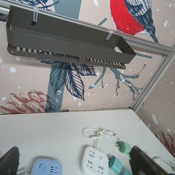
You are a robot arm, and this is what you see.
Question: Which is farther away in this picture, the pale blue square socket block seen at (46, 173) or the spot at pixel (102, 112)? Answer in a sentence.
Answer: Of the pale blue square socket block seen at (46, 173) and the spot at pixel (102, 112), the one farther from the camera is the spot at pixel (102, 112).

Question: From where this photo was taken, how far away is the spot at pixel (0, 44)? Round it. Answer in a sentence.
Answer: In this image, the depth of the spot at pixel (0, 44) is roughly 0.36 m.

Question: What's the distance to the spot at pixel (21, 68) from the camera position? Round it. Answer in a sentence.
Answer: From the lens, the spot at pixel (21, 68) is about 0.44 m away.

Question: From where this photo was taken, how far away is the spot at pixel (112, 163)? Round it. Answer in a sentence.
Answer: From the lens, the spot at pixel (112, 163) is about 0.46 m away.

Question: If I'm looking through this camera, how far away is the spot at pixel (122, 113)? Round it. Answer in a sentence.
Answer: The estimated depth of the spot at pixel (122, 113) from the camera is 0.79 m.

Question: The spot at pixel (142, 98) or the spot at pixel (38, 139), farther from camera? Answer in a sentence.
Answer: Of the spot at pixel (142, 98) and the spot at pixel (38, 139), the camera is farther from the spot at pixel (142, 98).

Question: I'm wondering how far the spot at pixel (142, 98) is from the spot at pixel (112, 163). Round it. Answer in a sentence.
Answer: The spot at pixel (112, 163) and the spot at pixel (142, 98) are 0.53 m apart.

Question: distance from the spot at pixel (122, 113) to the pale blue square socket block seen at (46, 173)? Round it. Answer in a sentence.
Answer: The Euclidean distance from the spot at pixel (122, 113) to the pale blue square socket block seen at (46, 173) measures 0.58 m.

